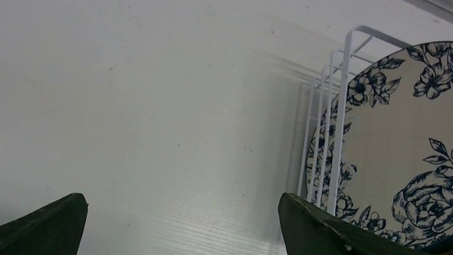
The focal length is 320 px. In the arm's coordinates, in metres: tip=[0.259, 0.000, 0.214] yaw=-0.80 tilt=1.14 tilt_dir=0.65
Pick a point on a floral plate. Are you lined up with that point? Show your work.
Floral plate: pixel (396, 193)
Spot straight below the gripper: (140, 226)
Offset right in the picture ≈ 0.225 m
Offset up in the picture ≈ 0.024 m
Picture right, in the arm's axes = (cos(yaw), sin(yaw)) = (cos(-0.80), sin(-0.80)) = (0.697, -0.717)
Picture up, in the arm's axes = (-sin(yaw), cos(yaw)) = (0.717, 0.697)
Move = offset right * picture right + offset up * picture up = 0.225 * (0.697, -0.717) + 0.024 * (0.717, 0.697) = (0.174, -0.145) m
New position = tip + move = (0.259, 0.000) + (0.174, -0.145) = (0.433, -0.145) m
Distance to move = sqrt(0.174^2 + (-0.145)^2) = 0.226 m
Lined up (within 0.02 m)? 0.226 >= 0.02, so no
